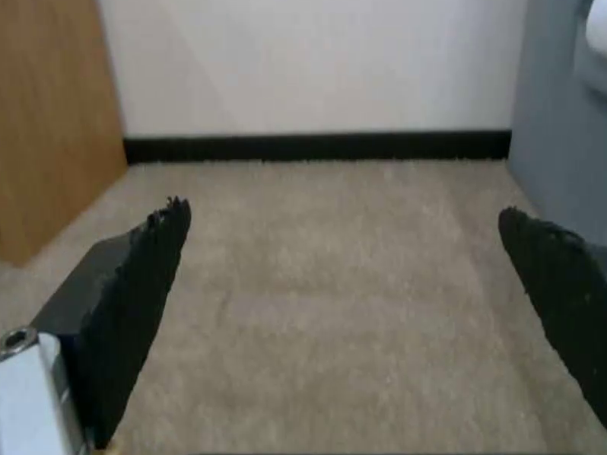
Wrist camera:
Q: Along the viewing direction, how far away is the surface at (x=414, y=237)? I need it in cm. No need to be exact.
A: 57
Q: What distance separates the surface at (x=68, y=157) from the camera? I need it in cm. No need to be exact.
A: 67
Q: Which is at less depth: the surface at (x=272, y=179) or the surface at (x=201, y=259)?
A: surface at (x=201, y=259)
Q: From this vantage point, how far off is the surface at (x=207, y=255)? I need it in cm. No need to be exact.
A: 57
Q: Determine whether the surface at (x=194, y=296) is located at a distance greater than 70 cm from the camera. Write 1 for yes and 0 for no.
A: 0
Q: the depth at the surface at (x=7, y=214)? I need it in cm. No need to be exact.
A: 56
